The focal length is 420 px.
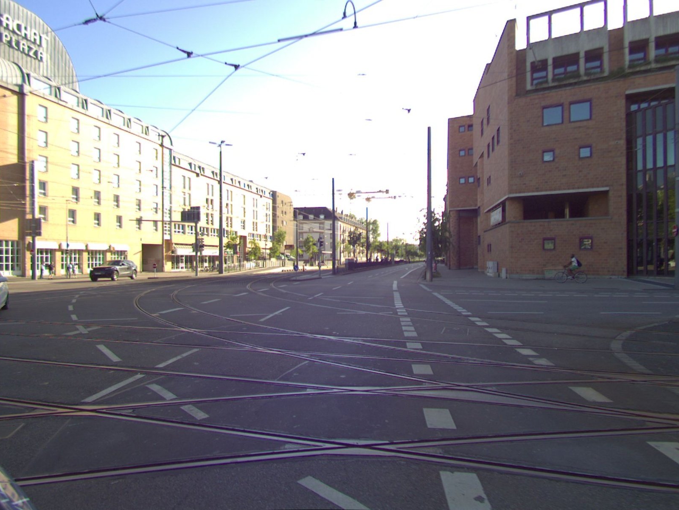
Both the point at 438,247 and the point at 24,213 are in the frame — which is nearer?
the point at 438,247

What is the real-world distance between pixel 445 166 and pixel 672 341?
56831 mm

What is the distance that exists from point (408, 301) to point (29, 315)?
40.8 feet

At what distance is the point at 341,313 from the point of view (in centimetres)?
1190

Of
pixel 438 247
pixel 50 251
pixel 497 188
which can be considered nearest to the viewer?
pixel 497 188

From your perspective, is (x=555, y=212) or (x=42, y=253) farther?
(x=42, y=253)

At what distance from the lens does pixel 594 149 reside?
31774 mm

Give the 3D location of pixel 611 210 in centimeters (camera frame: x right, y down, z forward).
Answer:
(1950, -313, 3127)

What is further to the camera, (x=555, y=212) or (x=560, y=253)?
(x=555, y=212)

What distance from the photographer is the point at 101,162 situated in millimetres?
55438

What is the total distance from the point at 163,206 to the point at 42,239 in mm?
23005

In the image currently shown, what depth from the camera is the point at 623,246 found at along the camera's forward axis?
102 feet

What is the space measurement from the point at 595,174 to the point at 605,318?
25868 mm

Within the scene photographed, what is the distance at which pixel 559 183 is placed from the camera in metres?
32.8

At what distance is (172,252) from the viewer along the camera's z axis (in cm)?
7162

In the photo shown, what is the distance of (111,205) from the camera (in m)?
57.5

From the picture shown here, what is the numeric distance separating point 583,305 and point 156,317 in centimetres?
1319

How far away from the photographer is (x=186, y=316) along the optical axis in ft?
37.6

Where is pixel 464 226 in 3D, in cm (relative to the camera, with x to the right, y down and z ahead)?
(1886, -422, 6520)

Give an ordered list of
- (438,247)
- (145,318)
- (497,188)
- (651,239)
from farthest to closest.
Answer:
(438,247) → (497,188) → (651,239) → (145,318)

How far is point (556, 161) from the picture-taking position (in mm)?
32863

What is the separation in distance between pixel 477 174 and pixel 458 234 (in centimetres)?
1696

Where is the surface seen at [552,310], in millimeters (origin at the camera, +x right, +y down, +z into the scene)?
(5972, 1512, 12180)
